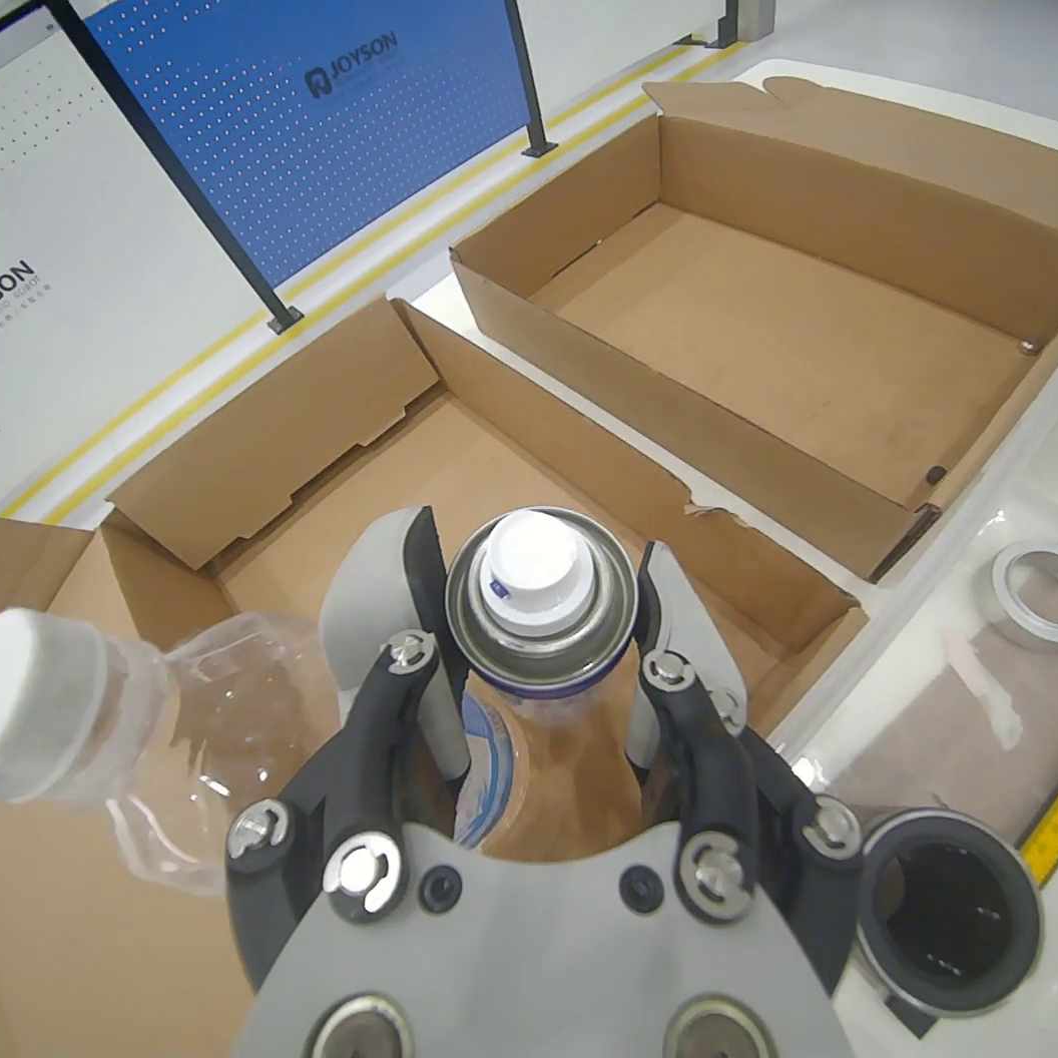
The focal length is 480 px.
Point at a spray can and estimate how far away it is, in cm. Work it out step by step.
Pixel: (539, 640)
Edge pixels: (536, 507), (545, 699)
Size in the image = sqrt((545 - 536)^2 + (699 - 507)^2) = 192 px
Real size: about 4.2 cm
Depth = focal length * real size / size in the image = 480 * 4.2 / 192 = 10.5 cm
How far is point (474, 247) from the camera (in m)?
0.32
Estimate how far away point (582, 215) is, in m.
0.36
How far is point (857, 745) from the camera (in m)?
0.20
